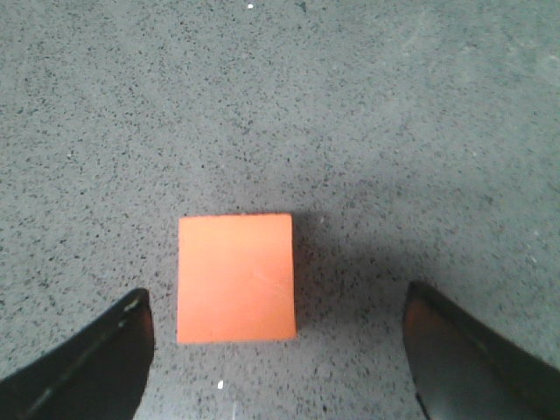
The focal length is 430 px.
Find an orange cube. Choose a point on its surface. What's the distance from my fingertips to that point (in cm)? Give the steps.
Where the fingertips would meet: pixel (288, 318), depth ≈ 11.7 cm
Orange cube: pixel (236, 260), depth ≈ 22.1 cm
Ahead = object depth - fingertip depth = 22.1 - 11.7 = 10.4 cm
Right of the fingertips ≈ -2.4 cm
Down from the fingertips ≈ -0.1 cm
Straight-line distance = sqrt(ahead^2 + right^2 + down^2) = sqrt(10.4^2 + (-2.4)^2 + (-0.1)^2) = 10.7 cm
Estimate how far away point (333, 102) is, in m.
0.321
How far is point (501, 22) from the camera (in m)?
0.352
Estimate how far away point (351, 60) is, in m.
0.333
